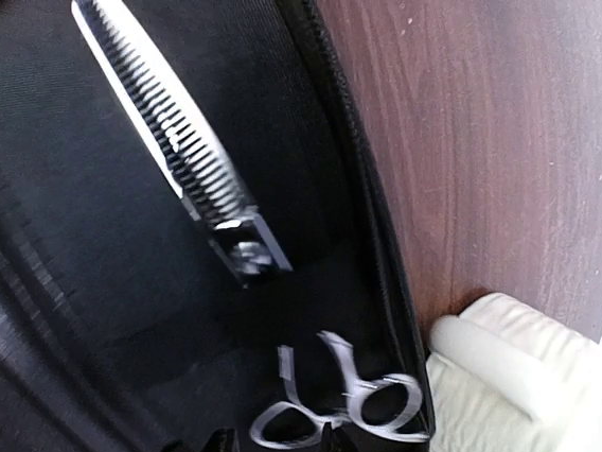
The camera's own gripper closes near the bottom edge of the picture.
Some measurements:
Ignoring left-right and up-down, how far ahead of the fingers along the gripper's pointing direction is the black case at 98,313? Roughly 0.5 in.
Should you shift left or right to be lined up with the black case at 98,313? Left, judging by the image.
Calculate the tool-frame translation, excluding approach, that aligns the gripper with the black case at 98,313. Move the gripper 2.0 in left and 1.4 in up.
